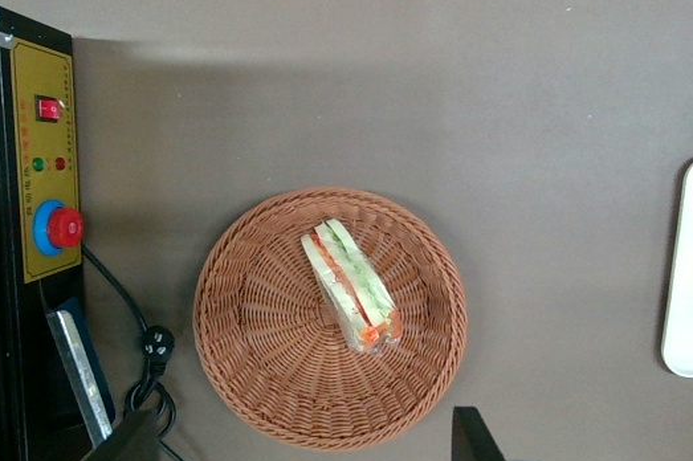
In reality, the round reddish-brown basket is 296 millimetres wide.
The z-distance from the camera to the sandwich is 509 millimetres.
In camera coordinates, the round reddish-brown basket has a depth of 598 millimetres.
